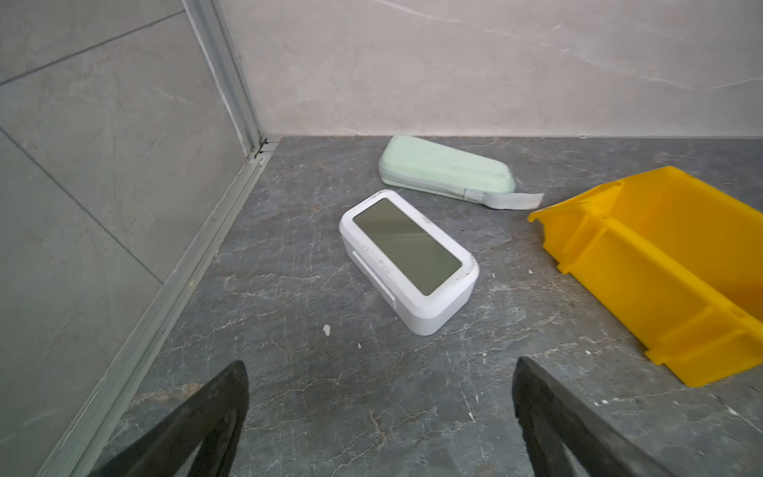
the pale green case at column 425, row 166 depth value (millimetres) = 346
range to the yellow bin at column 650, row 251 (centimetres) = 20.0
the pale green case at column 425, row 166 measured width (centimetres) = 6.5
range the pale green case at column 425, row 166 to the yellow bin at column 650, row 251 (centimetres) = 22.5
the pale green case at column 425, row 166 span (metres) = 0.171
